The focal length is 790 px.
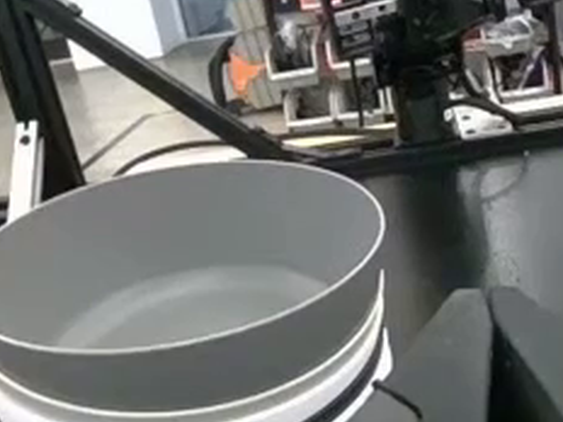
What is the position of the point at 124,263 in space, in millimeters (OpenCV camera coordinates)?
(-70, 24, 382)

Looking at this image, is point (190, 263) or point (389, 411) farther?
point (190, 263)

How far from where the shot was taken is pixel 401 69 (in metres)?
0.707

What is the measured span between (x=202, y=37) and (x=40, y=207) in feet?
15.875

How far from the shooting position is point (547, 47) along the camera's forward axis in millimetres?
2289

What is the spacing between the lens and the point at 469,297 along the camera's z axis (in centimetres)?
9.8

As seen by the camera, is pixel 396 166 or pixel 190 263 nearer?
pixel 190 263

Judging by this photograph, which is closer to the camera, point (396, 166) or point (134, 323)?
point (134, 323)

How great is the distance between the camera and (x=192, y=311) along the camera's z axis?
0.380 meters

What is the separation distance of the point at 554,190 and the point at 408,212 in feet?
0.388

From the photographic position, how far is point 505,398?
0.083 m

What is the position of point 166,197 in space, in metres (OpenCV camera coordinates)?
(-0.052, -0.007, 0.383)

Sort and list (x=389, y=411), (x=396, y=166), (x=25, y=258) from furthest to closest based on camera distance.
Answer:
(x=396, y=166) → (x=25, y=258) → (x=389, y=411)

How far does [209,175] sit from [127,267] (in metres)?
0.057

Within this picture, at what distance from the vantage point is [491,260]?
1.697 feet

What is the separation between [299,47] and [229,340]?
2.164 m

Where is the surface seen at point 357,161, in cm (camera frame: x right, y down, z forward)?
(7.4, -4.7, 73.8)

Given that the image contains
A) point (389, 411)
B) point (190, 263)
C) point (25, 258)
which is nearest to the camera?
point (389, 411)

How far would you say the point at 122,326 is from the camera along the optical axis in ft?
1.219

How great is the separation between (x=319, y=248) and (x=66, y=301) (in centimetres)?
11.1

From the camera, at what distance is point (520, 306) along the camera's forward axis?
0.094 m

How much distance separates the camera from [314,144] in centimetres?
81.7

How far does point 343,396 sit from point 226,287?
0.409 feet
